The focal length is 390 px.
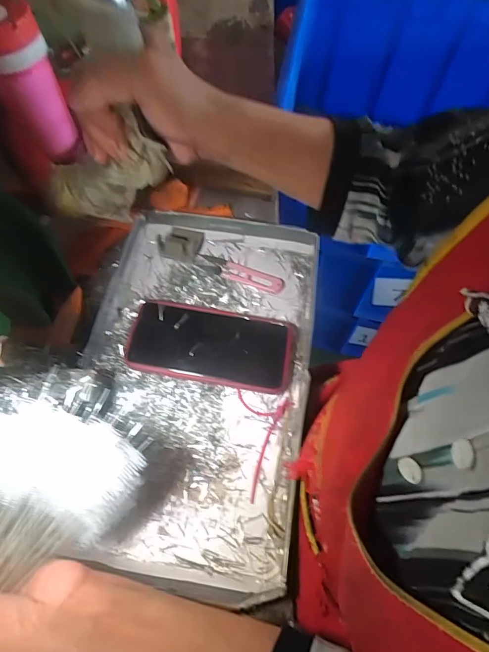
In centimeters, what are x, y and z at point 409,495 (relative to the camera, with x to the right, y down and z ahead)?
(8.5, 8.7, 20.2)

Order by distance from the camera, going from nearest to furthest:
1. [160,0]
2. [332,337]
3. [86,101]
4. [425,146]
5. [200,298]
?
[86,101] < [425,146] < [200,298] < [160,0] < [332,337]

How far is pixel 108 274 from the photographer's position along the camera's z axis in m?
0.449

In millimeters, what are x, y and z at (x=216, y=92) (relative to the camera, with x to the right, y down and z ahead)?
(-20, -162, 273)

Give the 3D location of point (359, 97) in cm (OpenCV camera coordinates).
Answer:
(24.0, -48.0, 82.4)

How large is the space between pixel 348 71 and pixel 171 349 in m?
0.709

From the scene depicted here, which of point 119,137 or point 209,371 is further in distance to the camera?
point 209,371

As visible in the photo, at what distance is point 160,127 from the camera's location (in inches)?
10.29

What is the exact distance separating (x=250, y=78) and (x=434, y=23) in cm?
35.0

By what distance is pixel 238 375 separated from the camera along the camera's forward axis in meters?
0.379

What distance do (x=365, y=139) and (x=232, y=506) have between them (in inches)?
12.68

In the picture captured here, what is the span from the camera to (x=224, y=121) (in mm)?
270

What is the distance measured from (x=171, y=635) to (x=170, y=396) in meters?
0.198

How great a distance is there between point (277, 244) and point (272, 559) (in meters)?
0.323

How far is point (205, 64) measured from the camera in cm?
66.2

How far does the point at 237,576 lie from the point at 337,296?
0.655 meters

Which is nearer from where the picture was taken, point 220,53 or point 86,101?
point 86,101

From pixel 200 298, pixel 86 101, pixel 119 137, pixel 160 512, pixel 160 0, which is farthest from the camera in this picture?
pixel 160 0

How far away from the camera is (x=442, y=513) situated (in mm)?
181

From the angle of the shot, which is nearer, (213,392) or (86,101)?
(86,101)

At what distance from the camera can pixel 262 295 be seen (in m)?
0.438

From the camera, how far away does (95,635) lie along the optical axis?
198 mm

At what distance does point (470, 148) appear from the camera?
249mm
